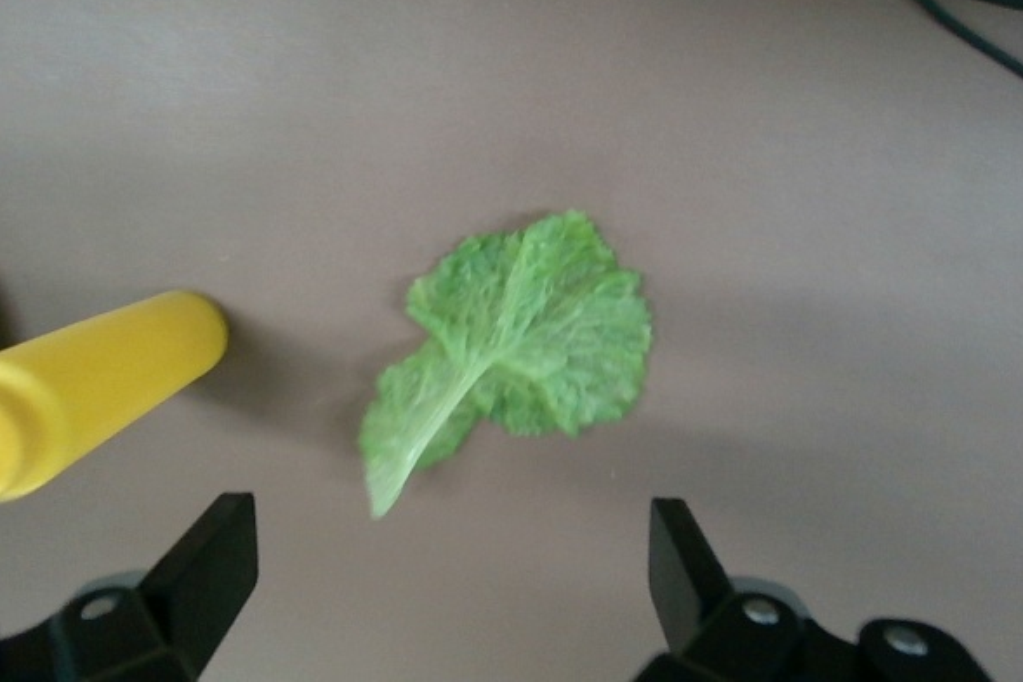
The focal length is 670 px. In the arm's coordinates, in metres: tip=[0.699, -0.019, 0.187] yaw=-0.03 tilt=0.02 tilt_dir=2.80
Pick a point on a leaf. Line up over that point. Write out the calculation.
Leaf: pixel (513, 349)
Spot straight below the gripper: (484, 352)
Gap right in the image ≈ 0.014 m
Gap up in the image ≈ 0.001 m
Image right, in the arm's axes = (cos(yaw), sin(yaw)) = (cos(-0.03), sin(-0.03)) = (1.000, -0.030)
Image up, in the arm's axes = (-sin(yaw), cos(yaw)) = (0.030, 1.000)
Move = gap right * image right + gap up * image up = 0.014 * (1.000, -0.030) + 0.001 * (0.030, 1.000) = (0.014, 0.001) m
Goal = tip + move = (0.699, -0.019) + (0.014, 0.001) = (0.713, -0.018) m
Length of the move = sqrt(0.014^2 + 0.001^2) = 0.014 m
Lined up already (within 0.02 m)? 0.014 < 0.02, so yes
